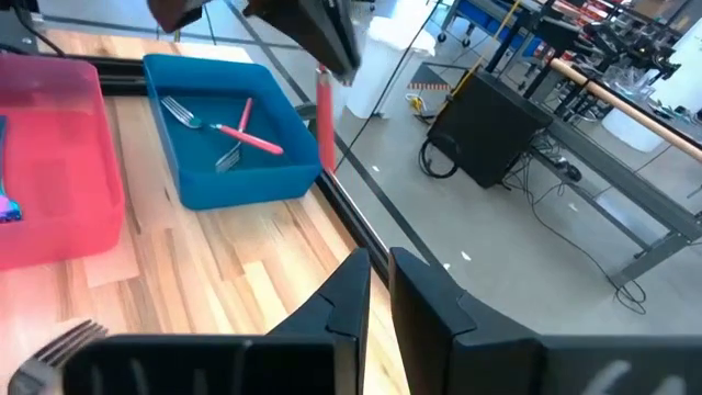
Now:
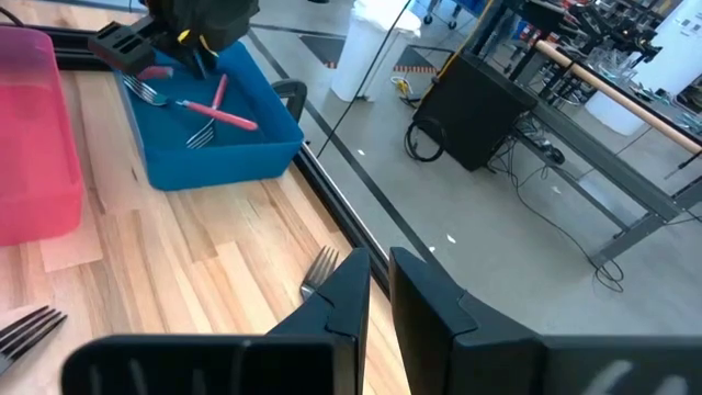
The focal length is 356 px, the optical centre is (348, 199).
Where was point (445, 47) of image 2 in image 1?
[460, 65]
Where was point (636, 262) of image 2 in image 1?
[659, 283]
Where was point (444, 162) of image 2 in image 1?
[459, 179]
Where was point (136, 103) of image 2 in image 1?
[171, 126]
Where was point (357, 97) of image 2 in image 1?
[373, 114]
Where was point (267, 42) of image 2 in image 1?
[284, 61]
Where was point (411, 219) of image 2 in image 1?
[426, 236]
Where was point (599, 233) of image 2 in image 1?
[619, 252]
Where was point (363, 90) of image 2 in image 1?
[379, 108]
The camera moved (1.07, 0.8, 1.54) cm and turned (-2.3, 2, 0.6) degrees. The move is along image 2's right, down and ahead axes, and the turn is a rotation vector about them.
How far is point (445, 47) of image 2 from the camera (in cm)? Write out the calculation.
Same point in image 1: (460, 65)
Lens distortion: small
Without the rotation = (460, 65) rotated by (2.3, -2, -0.6) degrees = (447, 49)
Parallax in x = 447 − 445 = 2 px, too small to triangulate
Depth ≈ 405.7 cm
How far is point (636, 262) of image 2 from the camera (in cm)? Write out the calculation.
Same point in image 1: (659, 283)
Lens distortion: small
Without the rotation = (659, 283) rotated by (2.3, -2, -0.6) degrees = (636, 263)
Parallax in y = 263 − 262 = 1 px, too small to triangulate
Depth ≈ 247.1 cm
